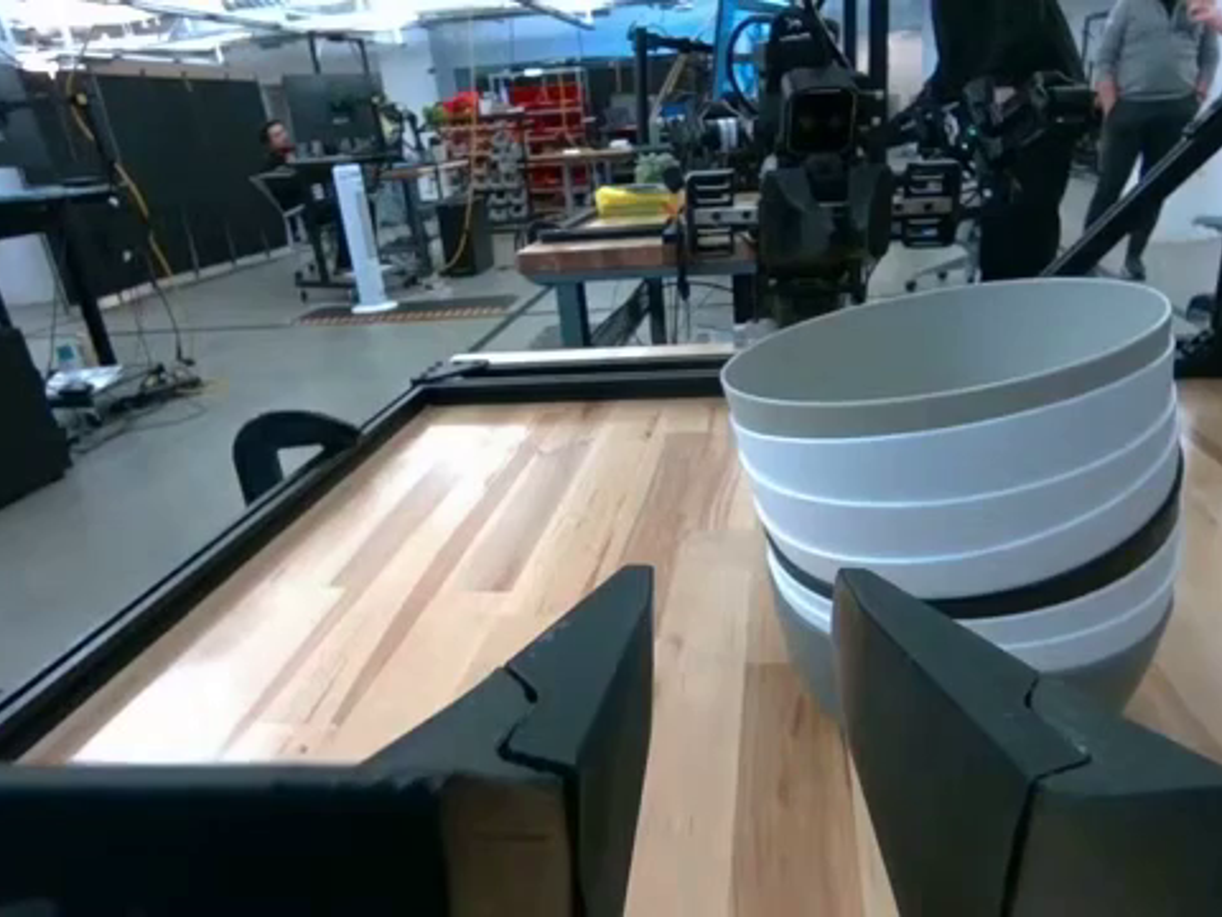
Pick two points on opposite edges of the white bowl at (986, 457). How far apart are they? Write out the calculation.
Physical size: about 12.7 cm
Opposite edges: (754, 475), (1168, 404)
Size in pixels = sqrt((1168 - 754)^2 + (475 - 404)^2) = 420 px
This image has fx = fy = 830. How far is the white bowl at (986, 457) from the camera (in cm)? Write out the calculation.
Distance from the camera = focal length * physical size / size in pixels = 830 * 12.7 / 420 = 25.1 cm
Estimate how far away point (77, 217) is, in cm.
382.7
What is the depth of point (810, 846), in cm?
28.8
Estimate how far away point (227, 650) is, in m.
0.42
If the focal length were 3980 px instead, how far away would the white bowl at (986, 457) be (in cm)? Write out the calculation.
Distance from the camera = focal length * physical size / size in pixels = 3980 * 12.7 / 420 = 120.3 cm
